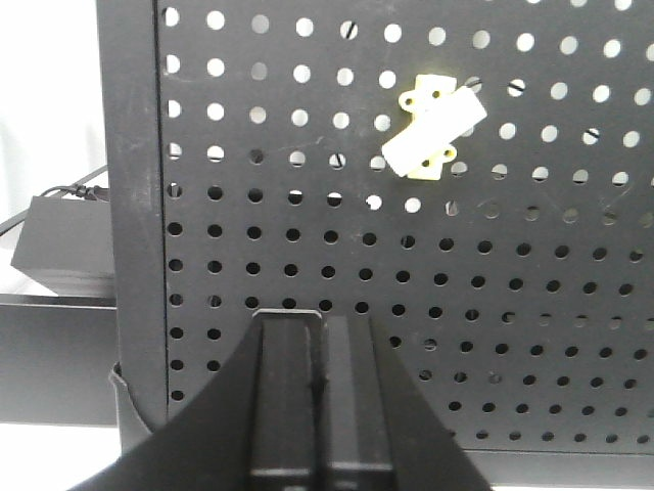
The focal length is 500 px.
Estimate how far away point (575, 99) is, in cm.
18.5
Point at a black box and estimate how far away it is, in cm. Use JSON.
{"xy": [60, 247], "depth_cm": 24.9}
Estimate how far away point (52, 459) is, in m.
0.296
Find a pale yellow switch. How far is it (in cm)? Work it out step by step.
Pixel: (431, 131)
Edges: (398, 104), (452, 145)
Apparent size = √((452 - 398)² + (145 - 104)²) = 68 px
Actual size ≈ 2.5 cm
Depth = focal length × actual size / apparent size = 500 × 2.5 / 68 = 18.4 cm
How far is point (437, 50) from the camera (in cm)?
17.9
